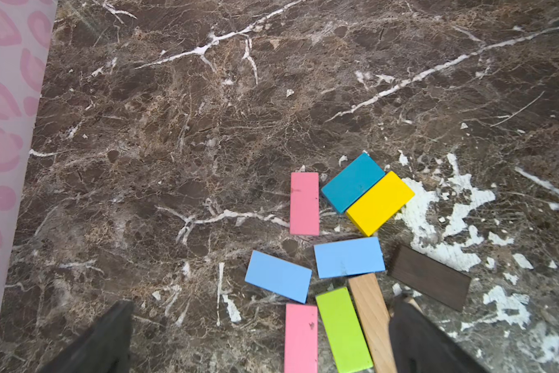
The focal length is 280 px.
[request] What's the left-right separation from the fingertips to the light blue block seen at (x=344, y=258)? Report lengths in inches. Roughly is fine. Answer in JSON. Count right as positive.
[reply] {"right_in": 3}
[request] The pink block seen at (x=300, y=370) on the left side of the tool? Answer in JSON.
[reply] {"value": false}
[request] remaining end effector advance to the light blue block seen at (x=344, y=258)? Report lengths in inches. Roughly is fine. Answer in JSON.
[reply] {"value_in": 5}
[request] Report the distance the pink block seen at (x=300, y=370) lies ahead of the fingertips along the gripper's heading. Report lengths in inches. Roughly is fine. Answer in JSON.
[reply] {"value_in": 3}
